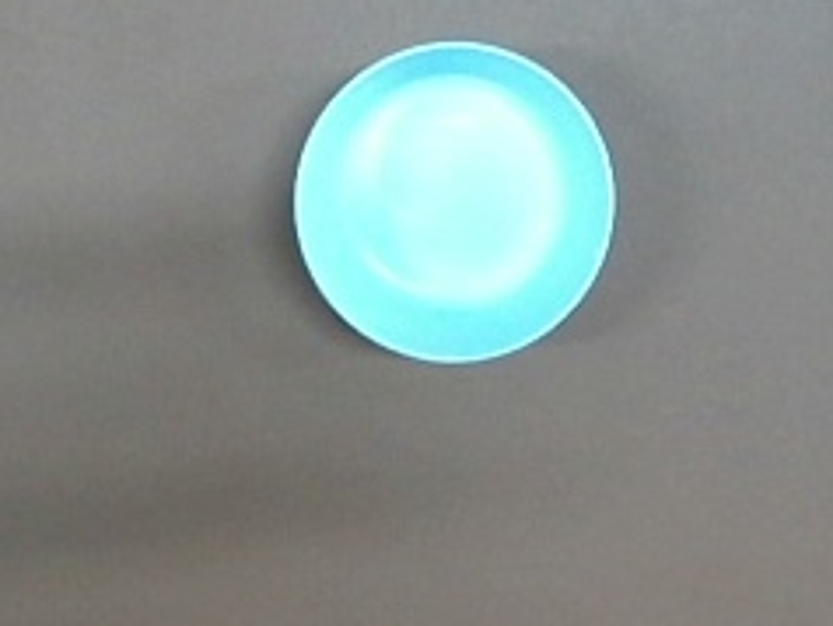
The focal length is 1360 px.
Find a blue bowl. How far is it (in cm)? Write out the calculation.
Pixel: (456, 187)
Endpoints: (343, 314), (566, 91)
Apparent span = sqrt((566 - 343)^2 + (314 - 91)^2) = 315 px
Actual span: about 12.3 cm
Distance = focal length * actual span / apparent span = 1360 * 12.3 / 315 = 53.1 cm
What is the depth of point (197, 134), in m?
0.55
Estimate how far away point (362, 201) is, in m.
0.55
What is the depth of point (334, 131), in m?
0.53
